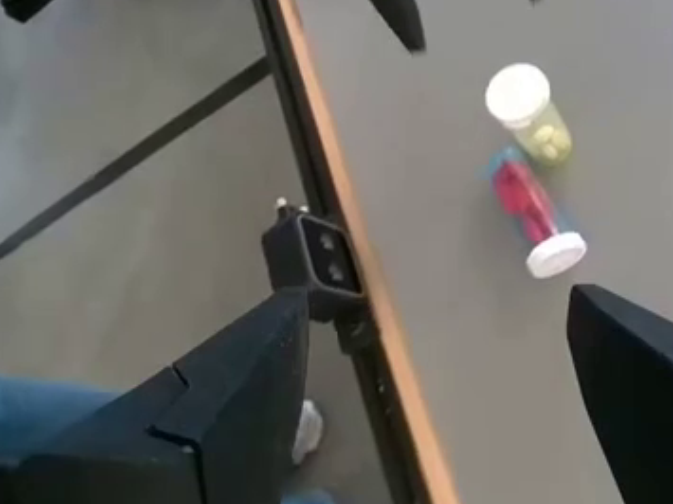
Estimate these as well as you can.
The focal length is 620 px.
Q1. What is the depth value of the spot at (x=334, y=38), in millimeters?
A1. Around 391 millimeters.

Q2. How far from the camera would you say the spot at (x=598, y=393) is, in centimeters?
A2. Around 9.2 centimeters.

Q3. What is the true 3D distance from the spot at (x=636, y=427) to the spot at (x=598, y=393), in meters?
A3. Around 0.011 meters.

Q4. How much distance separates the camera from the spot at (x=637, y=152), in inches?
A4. Around 10.7 inches.

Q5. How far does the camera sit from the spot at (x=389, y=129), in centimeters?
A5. Around 35.2 centimeters.

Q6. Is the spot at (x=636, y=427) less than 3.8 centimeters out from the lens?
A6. No.

